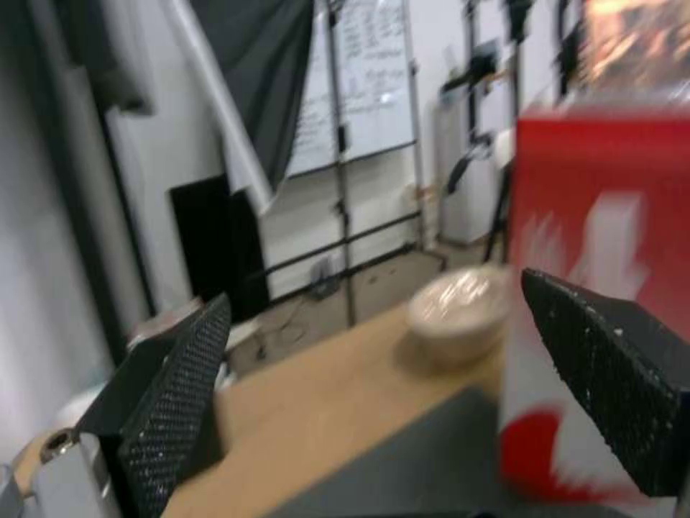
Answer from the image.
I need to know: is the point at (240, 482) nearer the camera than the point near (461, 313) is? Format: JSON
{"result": true}
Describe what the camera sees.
Two dark, textured gripper fingers frame a tabletop with a red and white box-like object on the right and a pale bowl behind it. In the background are black metal stands, a whiteboard with writing on it and some hanging dark fabric. The nearby objects look blurry.
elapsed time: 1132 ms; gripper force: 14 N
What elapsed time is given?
The elapsed time given is 1132 ms.
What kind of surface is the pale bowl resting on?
A light brown tabletop
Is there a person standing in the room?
No, nobody is visible.
